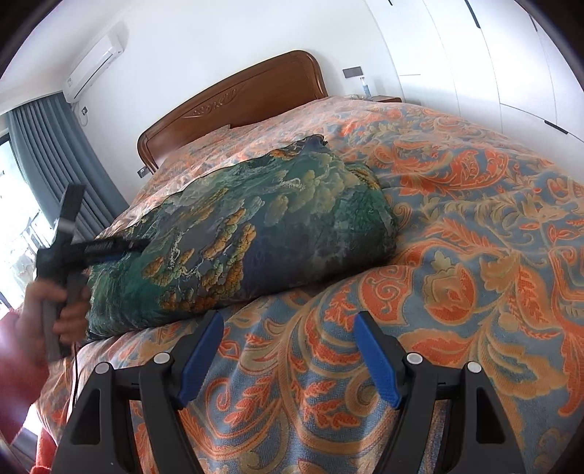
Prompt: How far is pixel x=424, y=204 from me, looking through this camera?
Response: around 7.3 inches

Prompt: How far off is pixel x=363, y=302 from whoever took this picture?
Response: around 5.3 inches

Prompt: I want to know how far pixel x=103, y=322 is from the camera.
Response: around 8.5 inches

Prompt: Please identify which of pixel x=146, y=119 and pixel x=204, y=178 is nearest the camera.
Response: pixel x=204, y=178

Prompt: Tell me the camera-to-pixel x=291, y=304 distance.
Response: around 6.4 inches

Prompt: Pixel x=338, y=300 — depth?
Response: around 5.6 inches

